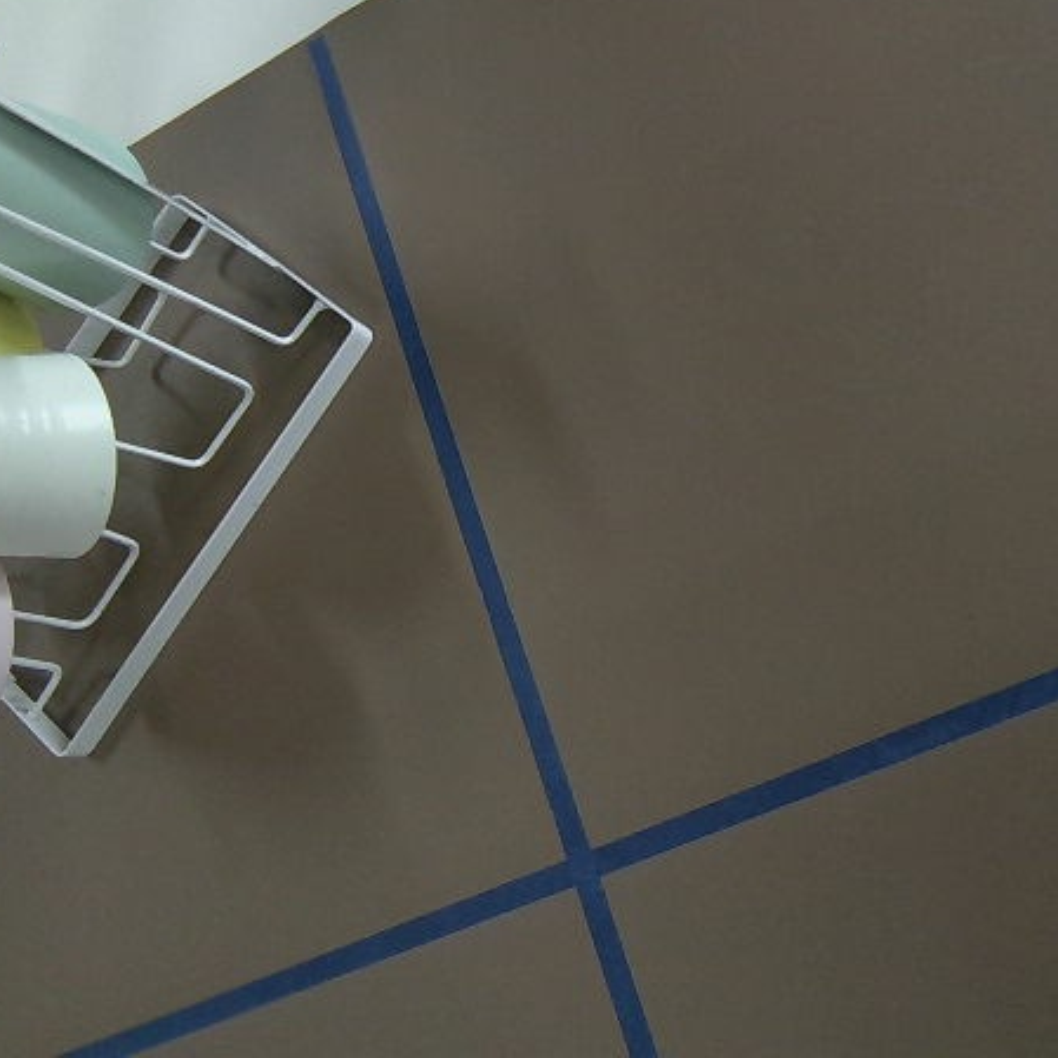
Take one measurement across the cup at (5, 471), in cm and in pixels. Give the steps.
Real size ≈ 6.8 cm
Edge pixels: (5, 356), (5, 554)
Size in pixels = 554 - 356 = 198 px
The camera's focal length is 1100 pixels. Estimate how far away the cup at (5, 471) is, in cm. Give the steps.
Distance = focal length · real size / size in pixels = 1100 · 6.8 / 198 = 37.8 cm
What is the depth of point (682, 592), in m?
0.407
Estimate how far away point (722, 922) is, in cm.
38.1
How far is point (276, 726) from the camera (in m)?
0.450
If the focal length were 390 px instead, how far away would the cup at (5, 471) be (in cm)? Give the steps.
Distance = focal length · real size / size in pixels = 390 · 6.8 / 198 = 13.4 cm
